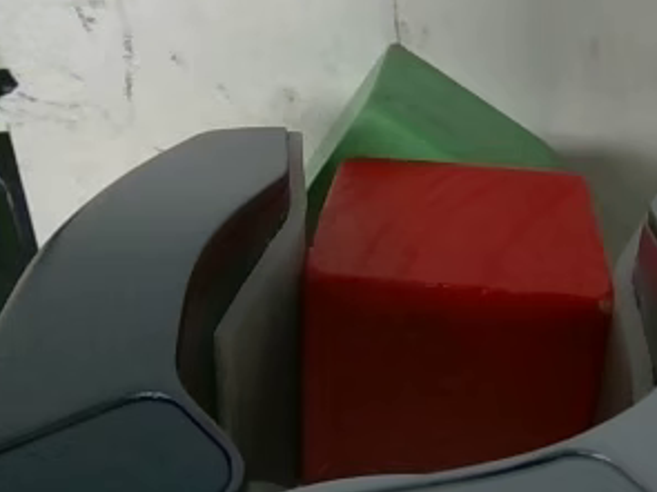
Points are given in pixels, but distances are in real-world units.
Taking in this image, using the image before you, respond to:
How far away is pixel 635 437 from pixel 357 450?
5.8cm

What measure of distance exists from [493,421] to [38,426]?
0.063 meters

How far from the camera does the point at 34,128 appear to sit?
0.195 m

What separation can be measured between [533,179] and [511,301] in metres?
0.033

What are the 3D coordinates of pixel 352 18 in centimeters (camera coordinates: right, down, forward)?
(0.5, -4.5, 17.4)

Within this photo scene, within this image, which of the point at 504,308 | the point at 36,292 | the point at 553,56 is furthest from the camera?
the point at 553,56

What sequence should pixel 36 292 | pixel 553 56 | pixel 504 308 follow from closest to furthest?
pixel 36 292 < pixel 504 308 < pixel 553 56

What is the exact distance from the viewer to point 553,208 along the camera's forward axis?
12.8cm

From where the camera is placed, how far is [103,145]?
0.638 feet

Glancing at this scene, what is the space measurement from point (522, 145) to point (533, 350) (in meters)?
0.069

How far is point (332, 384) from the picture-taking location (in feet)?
0.384

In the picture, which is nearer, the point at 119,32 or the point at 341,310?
the point at 341,310

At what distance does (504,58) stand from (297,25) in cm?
4.2

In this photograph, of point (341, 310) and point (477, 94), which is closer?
point (341, 310)

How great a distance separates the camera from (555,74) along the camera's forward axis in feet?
0.570

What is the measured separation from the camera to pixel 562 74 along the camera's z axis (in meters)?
0.174

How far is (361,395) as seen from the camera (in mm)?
117

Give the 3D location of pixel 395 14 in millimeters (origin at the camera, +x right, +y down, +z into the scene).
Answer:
(13, -46, 173)

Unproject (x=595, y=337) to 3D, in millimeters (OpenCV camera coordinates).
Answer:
(33, 11, 109)

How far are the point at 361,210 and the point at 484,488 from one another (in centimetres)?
6.7

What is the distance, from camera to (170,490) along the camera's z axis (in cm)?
6.8

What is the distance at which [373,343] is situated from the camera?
11.3cm
